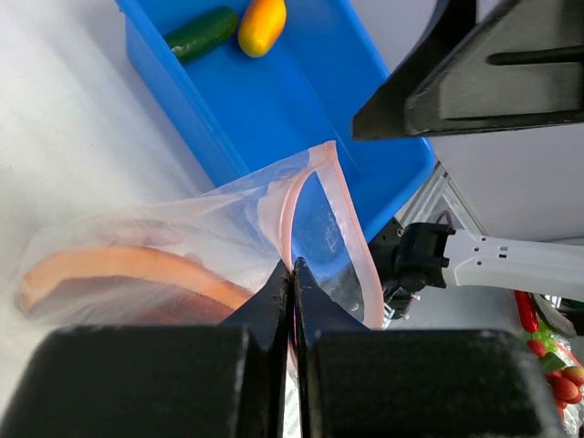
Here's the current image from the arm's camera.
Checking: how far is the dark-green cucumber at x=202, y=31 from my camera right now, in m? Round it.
Its depth is about 0.47 metres.

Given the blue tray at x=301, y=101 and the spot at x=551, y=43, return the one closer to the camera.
The spot at x=551, y=43 is closer to the camera.

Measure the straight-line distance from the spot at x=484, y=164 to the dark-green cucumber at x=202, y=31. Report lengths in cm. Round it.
Straight line: 57 centimetres.

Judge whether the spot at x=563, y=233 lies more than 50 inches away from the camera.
Nope.

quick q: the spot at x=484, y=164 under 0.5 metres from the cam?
Nope.

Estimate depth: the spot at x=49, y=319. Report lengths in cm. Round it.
The camera is 33 centimetres from the spot at x=49, y=319.

